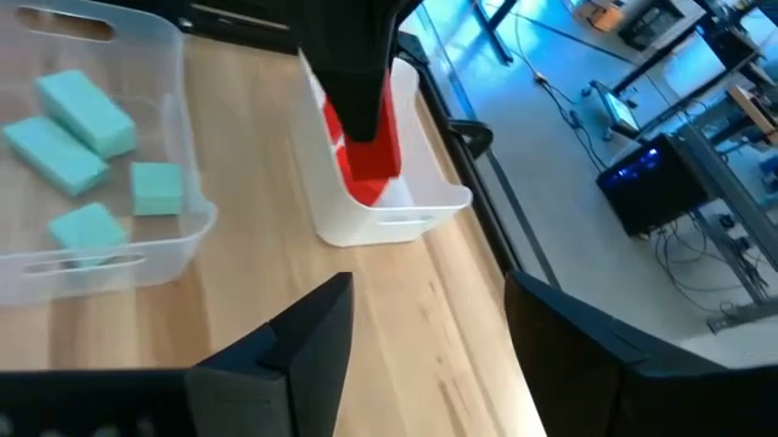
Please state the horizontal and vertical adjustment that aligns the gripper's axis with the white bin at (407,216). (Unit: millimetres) 1 millimetre to the left; 65 millimetres down
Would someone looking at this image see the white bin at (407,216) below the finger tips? no
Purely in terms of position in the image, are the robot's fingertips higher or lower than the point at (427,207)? lower
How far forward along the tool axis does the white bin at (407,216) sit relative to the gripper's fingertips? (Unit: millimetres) 234 millimetres
